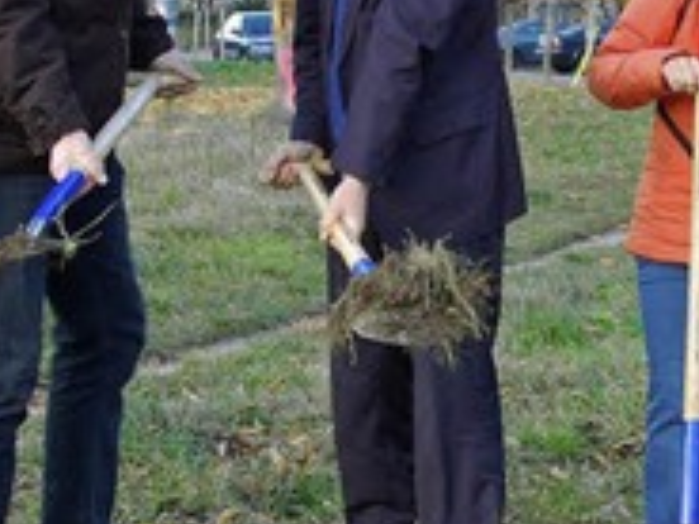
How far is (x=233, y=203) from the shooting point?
10.8m

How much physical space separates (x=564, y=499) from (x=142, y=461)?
1245 mm

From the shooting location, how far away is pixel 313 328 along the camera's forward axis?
24.5ft

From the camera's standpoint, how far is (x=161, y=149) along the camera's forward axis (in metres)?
14.2

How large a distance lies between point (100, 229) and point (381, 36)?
77 centimetres

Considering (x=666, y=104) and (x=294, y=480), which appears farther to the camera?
(x=294, y=480)

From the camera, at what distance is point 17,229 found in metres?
3.96

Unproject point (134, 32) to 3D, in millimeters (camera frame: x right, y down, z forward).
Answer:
(-487, -527, 4361)

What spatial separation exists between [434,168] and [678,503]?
89 centimetres

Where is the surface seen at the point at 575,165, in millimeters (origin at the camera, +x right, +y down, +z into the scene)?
(1781, -763, 14747)

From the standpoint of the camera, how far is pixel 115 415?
4.31 metres

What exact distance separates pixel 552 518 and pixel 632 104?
123 cm

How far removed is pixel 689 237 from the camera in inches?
157

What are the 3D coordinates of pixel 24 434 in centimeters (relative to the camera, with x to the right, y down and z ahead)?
(-96, 51, 575)

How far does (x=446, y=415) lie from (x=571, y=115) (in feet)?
51.6

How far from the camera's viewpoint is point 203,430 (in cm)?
579

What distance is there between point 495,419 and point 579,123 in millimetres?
14771

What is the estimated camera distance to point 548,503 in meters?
4.97

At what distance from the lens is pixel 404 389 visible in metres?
4.25
